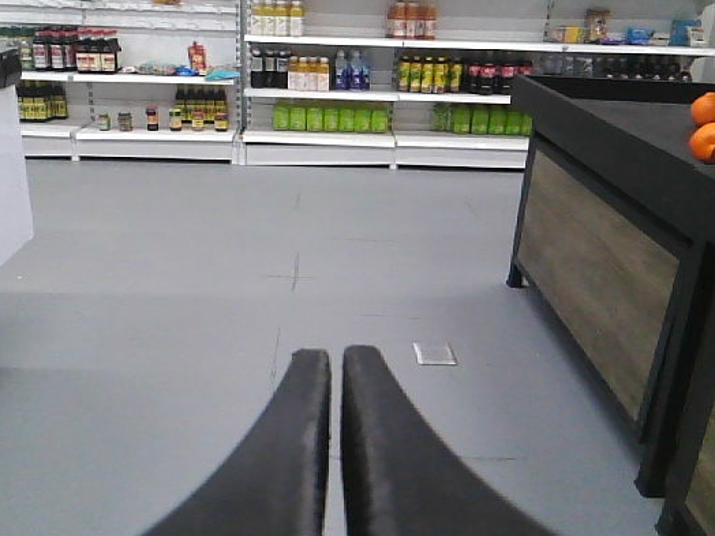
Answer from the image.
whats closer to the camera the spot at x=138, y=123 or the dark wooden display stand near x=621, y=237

the dark wooden display stand near x=621, y=237

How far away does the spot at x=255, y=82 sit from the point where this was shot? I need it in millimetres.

3969 mm

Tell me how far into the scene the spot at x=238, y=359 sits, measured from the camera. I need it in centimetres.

198.6 cm

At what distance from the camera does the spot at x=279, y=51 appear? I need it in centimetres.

402.3 cm

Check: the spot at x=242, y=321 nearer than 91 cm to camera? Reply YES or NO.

NO

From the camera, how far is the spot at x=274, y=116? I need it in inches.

160.7 in

